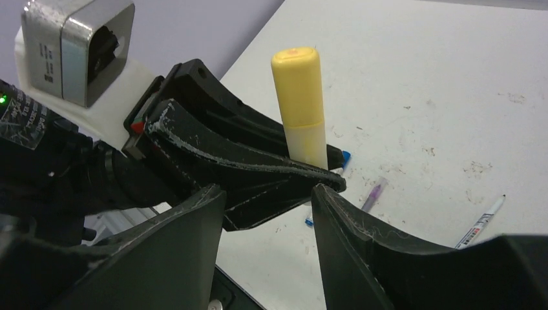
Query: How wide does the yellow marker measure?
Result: 0.9 inches
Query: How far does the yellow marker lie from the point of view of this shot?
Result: 5.1 inches
